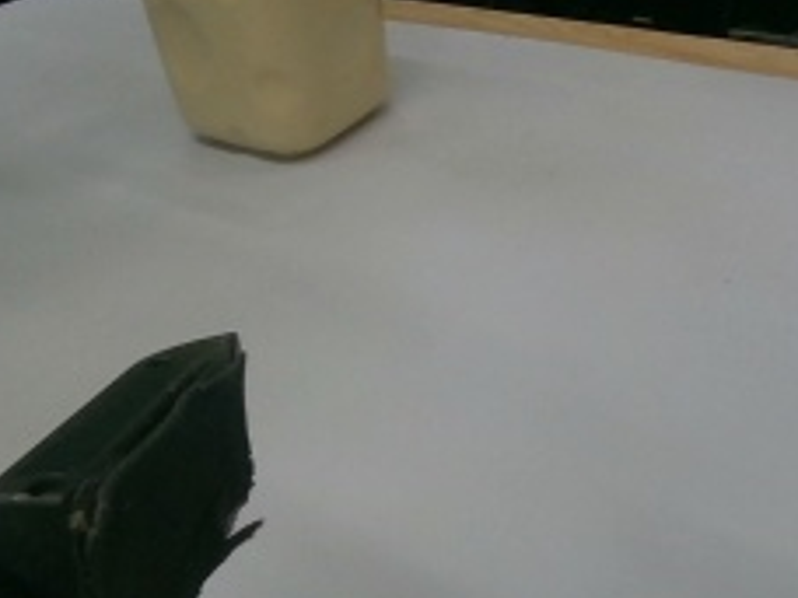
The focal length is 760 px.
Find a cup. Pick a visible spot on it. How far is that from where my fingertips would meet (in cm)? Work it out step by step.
Where the fingertips would meet: pixel (538, 382), depth ~ 11.2 cm
Cup: pixel (260, 26), depth ~ 30.3 cm
Ahead = object depth - fingertip depth = 30.3 - 11.2 = 19.1 cm
Right of the fingertips ~ -9.6 cm
Down from the fingertips ~ -13.1 cm
Total distance = sqrt(ahead**2 + right**2 + down**2) = sqrt(19.1**2 + (-9.6)**2 + (-13.1)**2) = 25.1 cm
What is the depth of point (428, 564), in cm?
18.3
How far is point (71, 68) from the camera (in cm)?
46.3
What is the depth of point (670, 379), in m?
0.225
